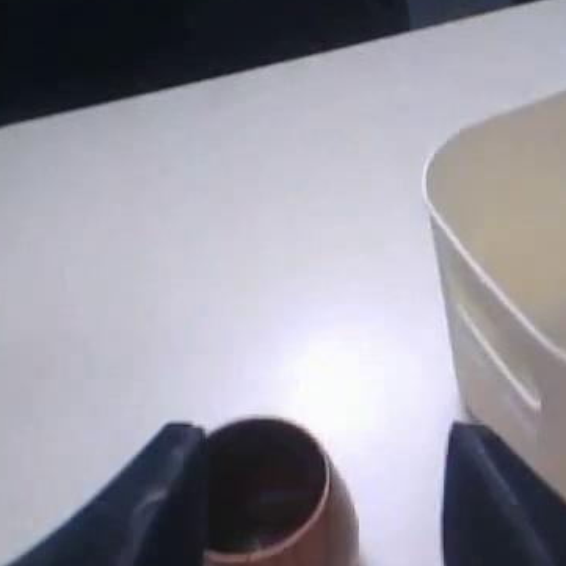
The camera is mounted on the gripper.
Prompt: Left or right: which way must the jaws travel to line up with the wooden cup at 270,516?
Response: left

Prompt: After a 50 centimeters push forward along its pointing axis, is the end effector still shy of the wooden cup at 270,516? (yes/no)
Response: No

